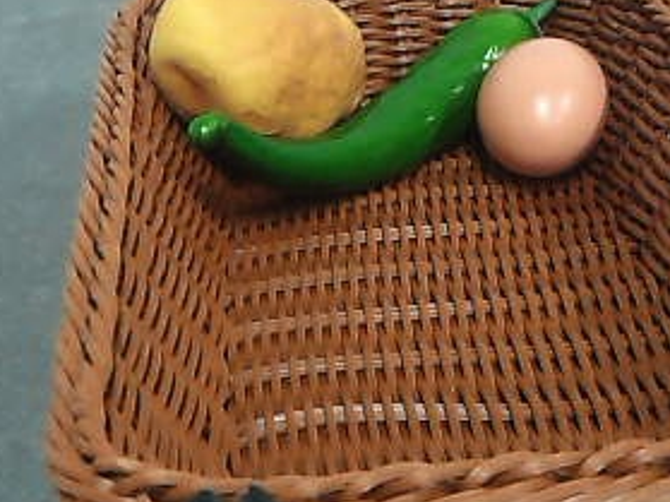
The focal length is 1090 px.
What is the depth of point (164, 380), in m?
0.271
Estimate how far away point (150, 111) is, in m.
0.356
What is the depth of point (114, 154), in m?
0.319
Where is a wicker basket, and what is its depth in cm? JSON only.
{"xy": [654, 366], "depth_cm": 29.7}
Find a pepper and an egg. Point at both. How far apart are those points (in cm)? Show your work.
Pepper: pixel (423, 111), depth ≈ 38.1 cm
Egg: pixel (541, 106), depth ≈ 35.6 cm
Gap across the image ≈ 3.4 cm
Depth gap = 38.1 - 35.6 = 2.5 cm
Distance = √(gap across the image² + depth gap²) = √(3.4² + 2.5²) = 4.2 cm
